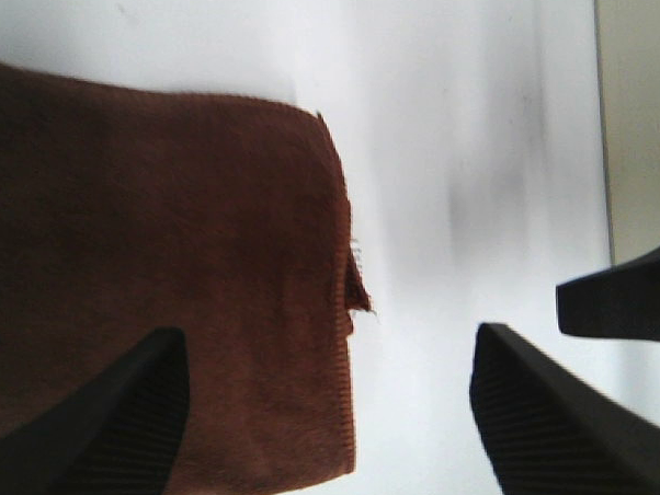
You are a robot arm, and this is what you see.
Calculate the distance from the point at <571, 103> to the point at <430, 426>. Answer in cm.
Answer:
24.1 cm
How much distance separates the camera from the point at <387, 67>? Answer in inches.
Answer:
10.3 in
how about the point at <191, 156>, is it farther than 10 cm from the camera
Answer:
yes
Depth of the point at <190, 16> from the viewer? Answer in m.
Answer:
0.196 m
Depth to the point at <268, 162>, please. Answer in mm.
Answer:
214 mm
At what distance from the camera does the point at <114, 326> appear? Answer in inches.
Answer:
7.1 in
